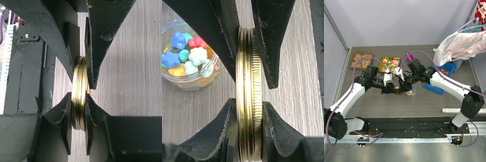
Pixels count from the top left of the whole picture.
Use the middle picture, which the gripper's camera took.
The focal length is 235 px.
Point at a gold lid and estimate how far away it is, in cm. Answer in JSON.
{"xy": [249, 83], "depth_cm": 11.1}
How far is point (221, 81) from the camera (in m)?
0.337
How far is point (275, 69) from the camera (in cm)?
12.8
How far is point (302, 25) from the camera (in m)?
0.379
